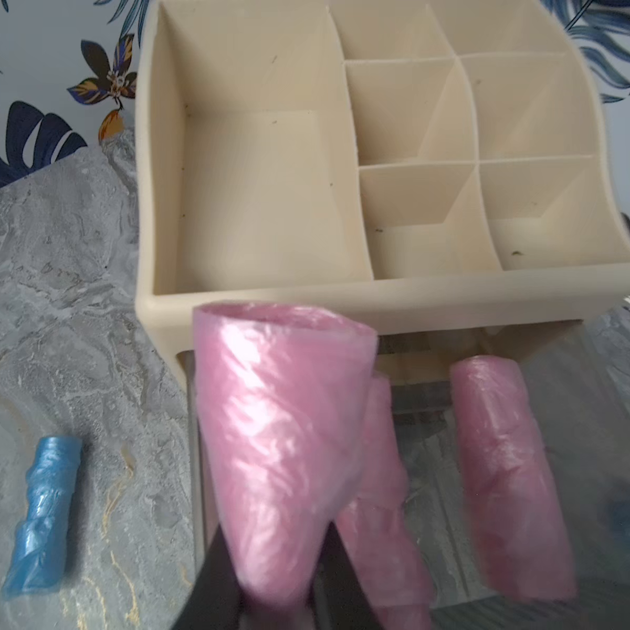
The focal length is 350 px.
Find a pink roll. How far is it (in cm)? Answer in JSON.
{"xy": [513, 508], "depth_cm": 16.0}
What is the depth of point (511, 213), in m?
0.180
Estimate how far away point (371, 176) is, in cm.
15.3
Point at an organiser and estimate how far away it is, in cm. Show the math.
Pixel: (411, 165)
Edge pixels: (140, 192), (602, 126)
Size in pixels = √((602 - 140)² + (192 - 126)²) = 467 px
Actual size ≈ 20.2 cm
Depth = focal length · actual size / size in pixels = 350 · 20.2 / 467 = 15.1 cm
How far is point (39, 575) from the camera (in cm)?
27.3
